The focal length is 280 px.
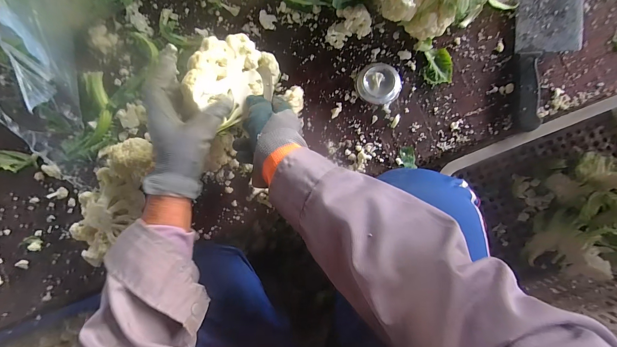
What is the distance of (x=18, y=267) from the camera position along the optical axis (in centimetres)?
51.3

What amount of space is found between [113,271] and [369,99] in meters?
0.393

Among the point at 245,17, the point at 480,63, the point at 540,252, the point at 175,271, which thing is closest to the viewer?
the point at 175,271

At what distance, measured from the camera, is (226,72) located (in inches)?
14.64

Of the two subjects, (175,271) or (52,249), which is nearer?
(175,271)

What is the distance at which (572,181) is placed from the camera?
0.638 metres

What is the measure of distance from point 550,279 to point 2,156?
1.163 meters

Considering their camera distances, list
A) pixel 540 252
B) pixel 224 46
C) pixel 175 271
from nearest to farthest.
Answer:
pixel 175 271 < pixel 224 46 < pixel 540 252

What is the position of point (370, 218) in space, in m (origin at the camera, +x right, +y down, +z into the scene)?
(0.058, 0.042, 0.260)

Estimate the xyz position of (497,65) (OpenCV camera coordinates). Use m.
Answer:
(0.281, -0.161, 0.413)

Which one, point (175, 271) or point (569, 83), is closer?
point (175, 271)

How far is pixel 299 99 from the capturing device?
0.418 meters

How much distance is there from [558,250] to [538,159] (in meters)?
0.212

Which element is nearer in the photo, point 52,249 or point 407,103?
point 407,103

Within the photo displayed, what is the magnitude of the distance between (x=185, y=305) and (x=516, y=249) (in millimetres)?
730

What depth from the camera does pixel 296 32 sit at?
454 mm

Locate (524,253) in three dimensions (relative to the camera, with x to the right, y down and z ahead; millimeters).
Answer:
(512, 190, 658)

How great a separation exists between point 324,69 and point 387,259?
12.51 inches

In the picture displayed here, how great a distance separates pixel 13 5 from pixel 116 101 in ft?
0.535

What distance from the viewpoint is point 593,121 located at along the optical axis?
0.656 metres

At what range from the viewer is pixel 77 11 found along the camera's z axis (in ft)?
1.366

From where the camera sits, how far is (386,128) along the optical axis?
42.9 centimetres

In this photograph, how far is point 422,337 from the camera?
225 millimetres
